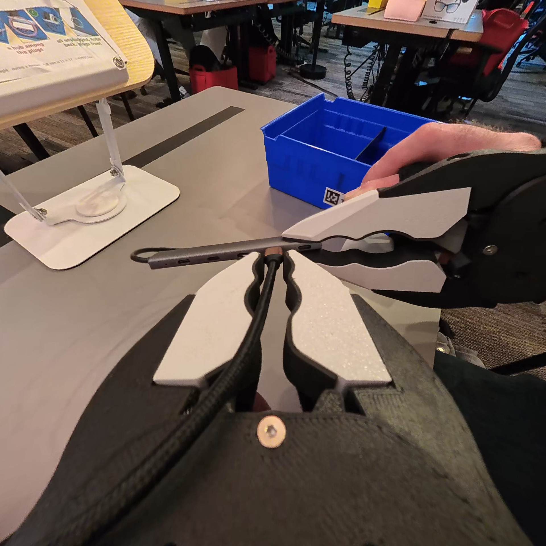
[request] Is distance camera to point (270, 80) smaller than 80 in? Write 1 for yes and 0 for no.
[reply] 0
[request] Is distance camera to the grey table at (88, 310) smaller than 20 in? Write 1 for yes and 0 for no.
[reply] 1
[request] Is distance camera to the grey hub at (224, 254) smaller than 4.1 in? Write 1 for yes and 0 for no.
[reply] 0
[request] Is distance camera to the blue bin at (325, 153) smaller than 8.6 in? Write 1 for yes and 0 for no.
[reply] 0
